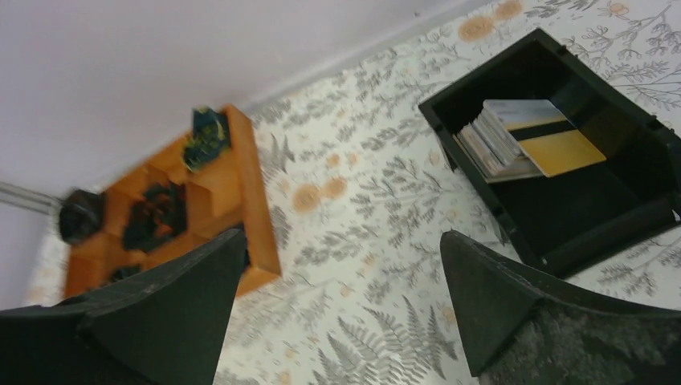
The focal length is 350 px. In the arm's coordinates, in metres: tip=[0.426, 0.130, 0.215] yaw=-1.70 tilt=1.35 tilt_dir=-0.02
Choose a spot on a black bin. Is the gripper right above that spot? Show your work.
Black bin: pixel (573, 216)
Where the gripper would land: (443, 304)
Offset right in the image ≈ 0.119 m
Offset up in the image ≈ 0.064 m
Image right, in the arm's axes = (cos(yaw), sin(yaw)) = (cos(-1.70), sin(-1.70)) = (-0.129, -0.992)
Image up, in the arm's axes = (-sin(yaw), cos(yaw)) = (0.992, -0.129)
Move = offset right · image right + offset up · image up = 0.119 · (-0.129, -0.992) + 0.064 · (0.992, -0.129) = (0.048, -0.126) m
Goal = tip + move = (0.426, 0.130) + (0.048, -0.126) = (0.474, 0.004) m
Distance to move = √(0.048² + (-0.126)²) = 0.135 m
Lined up (within 0.02 m)? 0.135 ≥ 0.02, so no
